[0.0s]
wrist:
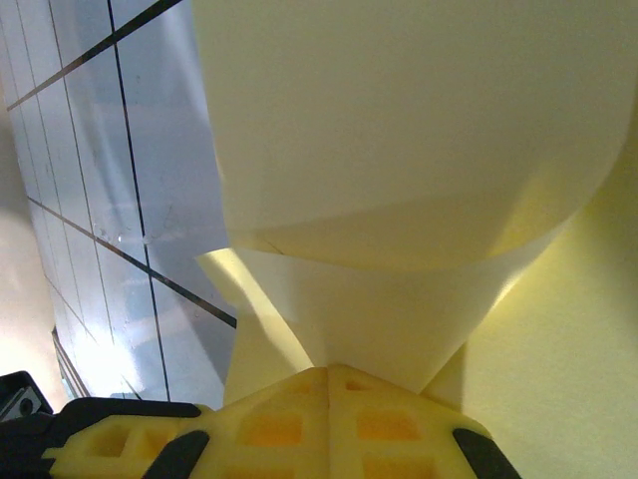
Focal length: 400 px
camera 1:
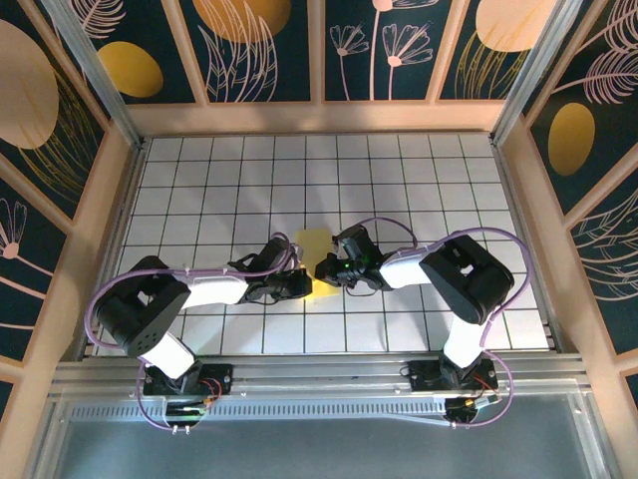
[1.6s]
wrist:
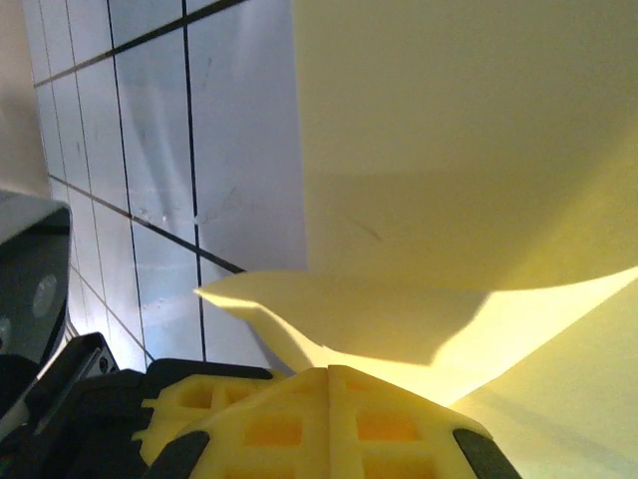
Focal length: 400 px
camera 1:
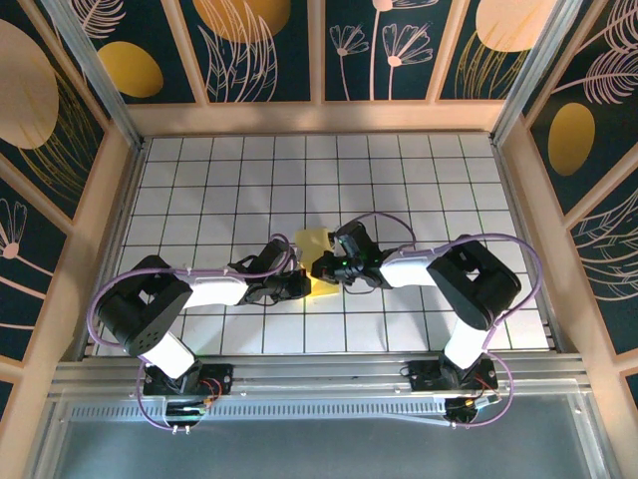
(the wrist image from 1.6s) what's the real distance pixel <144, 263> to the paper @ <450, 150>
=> 22.2 centimetres
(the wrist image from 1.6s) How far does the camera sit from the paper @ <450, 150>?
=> 8.5 centimetres
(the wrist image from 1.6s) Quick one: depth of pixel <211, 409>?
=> 11.1 centimetres
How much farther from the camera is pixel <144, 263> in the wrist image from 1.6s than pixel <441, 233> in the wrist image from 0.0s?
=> 18.9 centimetres
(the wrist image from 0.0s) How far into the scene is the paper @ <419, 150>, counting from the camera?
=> 6.6 centimetres
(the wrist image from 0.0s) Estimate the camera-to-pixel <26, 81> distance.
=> 32.4 centimetres
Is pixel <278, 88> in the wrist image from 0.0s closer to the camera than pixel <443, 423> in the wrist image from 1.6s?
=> No
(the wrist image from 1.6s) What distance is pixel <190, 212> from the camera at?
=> 18.9 centimetres
